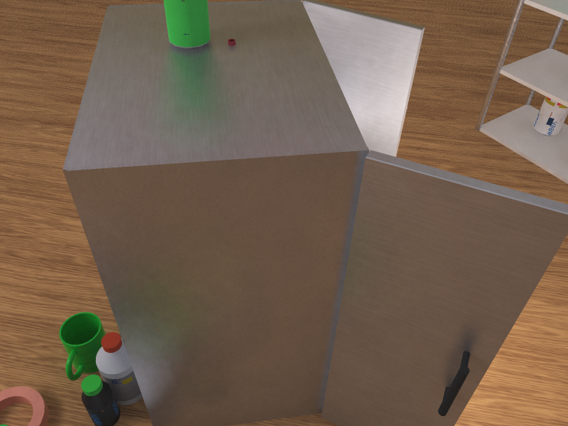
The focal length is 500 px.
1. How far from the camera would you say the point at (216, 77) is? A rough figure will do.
591 mm.
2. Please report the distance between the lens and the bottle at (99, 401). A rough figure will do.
797 mm.
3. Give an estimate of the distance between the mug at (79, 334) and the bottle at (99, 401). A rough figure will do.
185 mm.
